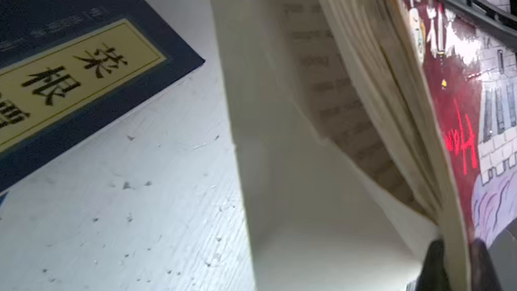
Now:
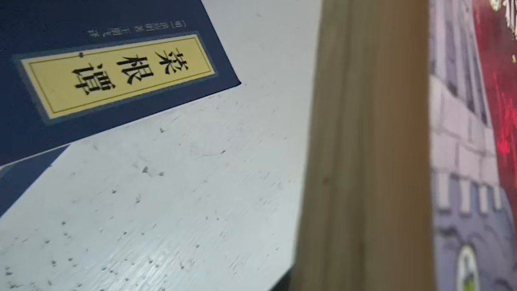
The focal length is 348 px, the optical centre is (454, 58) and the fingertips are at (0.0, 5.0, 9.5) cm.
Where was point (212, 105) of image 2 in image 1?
[186, 91]
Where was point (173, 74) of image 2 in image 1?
[109, 76]
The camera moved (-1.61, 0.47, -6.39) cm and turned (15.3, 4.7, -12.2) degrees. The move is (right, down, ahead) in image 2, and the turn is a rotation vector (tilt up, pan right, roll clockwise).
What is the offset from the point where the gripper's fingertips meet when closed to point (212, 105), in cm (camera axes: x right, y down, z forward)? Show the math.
Match in image 1: (186, 91)
Lens distortion: small
With the camera's turn undone = (186, 91) rotated by (-15.3, -4.7, 12.2) degrees = (113, 125)
Shift in x = 113 - 212 = -99 px
Pixels from centre = 113 - 454 = -341 px
Depth = (focal length * move right - pixels from centre * move ahead) / shift = (348 * (-1.61) - (-341) * (-6.39)) / (-99) = (-560.28 - 2178.99) / (-99) = -2739.27 / (-99) = 27.7 cm
Right of the camera ~ -19.3 cm
Down from the camera ~ 3.5 cm
From the fingertips = (right, down, depth) - fingertips = (-19.3, 3.5, 27.7) - (0.0, 5.0, 9.5) = (-19.3, -1.5, 18.2) cm
Would closing now pinch that exact spot? no
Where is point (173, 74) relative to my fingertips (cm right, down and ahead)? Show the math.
Match in image 1: (109, 76)
Lens distortion: small
With the camera's turn undone = (109, 76) rotated by (-15.3, -4.7, 12.2) degrees = (33, 91)
Shift in x = 33 - 173 = -140 px
Pixels from centre = 33 - 454 = -421 px
Depth = (focal length * move right - pixels from centre * move ahead) / shift = (348 * (-1.61) - (-421) * (-6.39)) / (-140) = (-560.28 - 2690.19) / (-140) = -3250.47 / (-140) = 23.2 cm
Right of the camera = (x - centre x) * depth / focal length = (173 - 454) * 23.2 / 348 = -18.7 cm
Down from the camera = (y - centre y) * depth / focal length = (74 - 58) * 23.2 / 348 = 1.1 cm
From the fingertips = (right, down, depth) - fingertips = (-18.7, 1.1, 23.2) - (0.0, 5.0, 9.5) = (-18.7, -3.9, 13.7) cm
Would closing now pinch that exact spot? no
